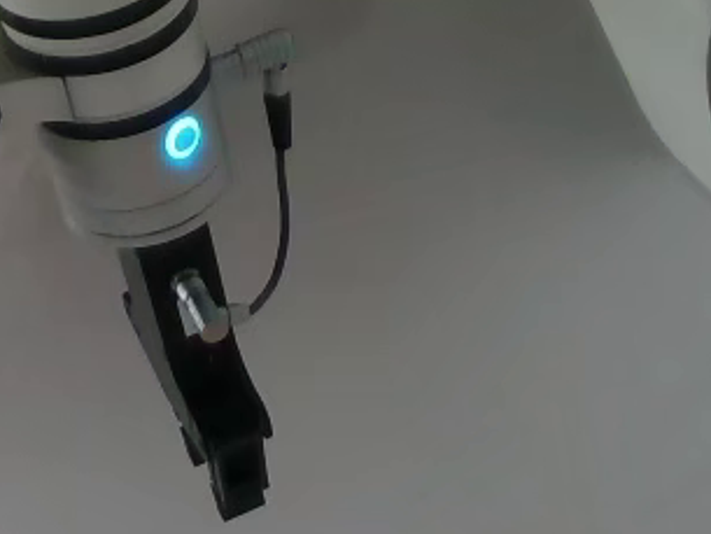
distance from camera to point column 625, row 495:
26.5 inches
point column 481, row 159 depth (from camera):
33.3 inches
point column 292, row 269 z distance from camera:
33.4 inches
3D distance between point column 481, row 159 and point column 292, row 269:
5.0 inches
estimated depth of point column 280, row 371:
31.5 inches
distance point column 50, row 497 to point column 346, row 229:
9.3 inches
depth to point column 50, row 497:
31.7 inches
